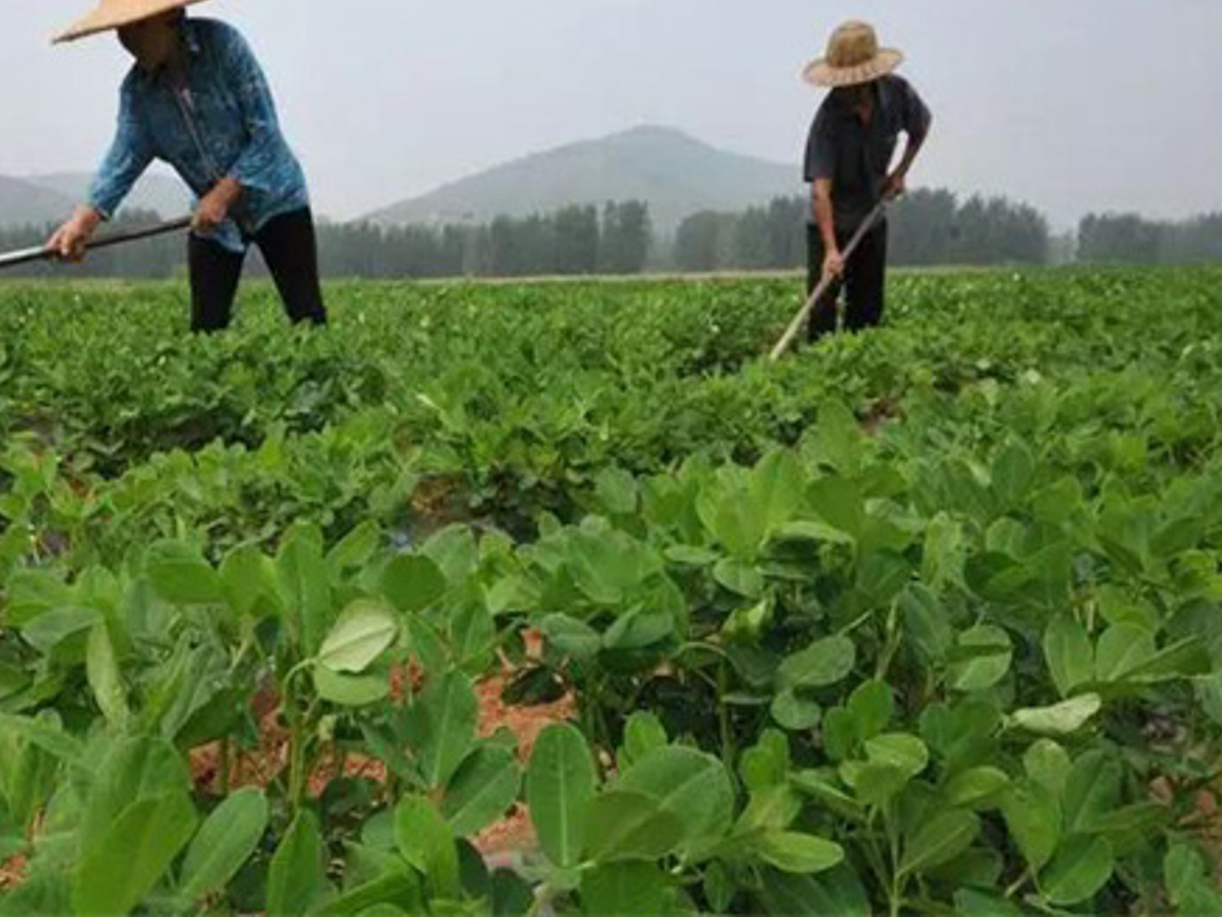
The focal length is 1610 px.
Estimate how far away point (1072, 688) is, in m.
1.590
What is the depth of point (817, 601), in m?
1.654
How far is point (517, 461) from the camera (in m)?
2.512
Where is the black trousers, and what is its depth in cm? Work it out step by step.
Pixel: (281, 265)
Edges: (189, 290), (315, 256)
Size in the image = √((315 - 189)² + (290 - 256)²) = 131 px
Physical size ≈ 31.9 cm
Depth = focal length × physical size / size in the image = 1610 × 31.9 / 131 = 392.1 cm
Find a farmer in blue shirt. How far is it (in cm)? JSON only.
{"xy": [200, 141], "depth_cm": 377.0}
